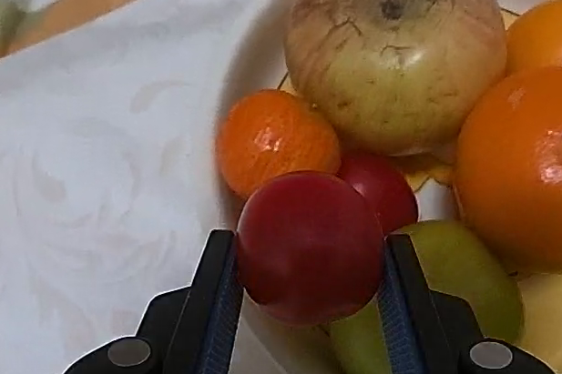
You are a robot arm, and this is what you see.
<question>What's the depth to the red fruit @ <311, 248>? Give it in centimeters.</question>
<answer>10.5 cm.</answer>
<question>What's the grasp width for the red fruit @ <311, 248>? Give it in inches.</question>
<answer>It measures about 1.2 in.</answer>
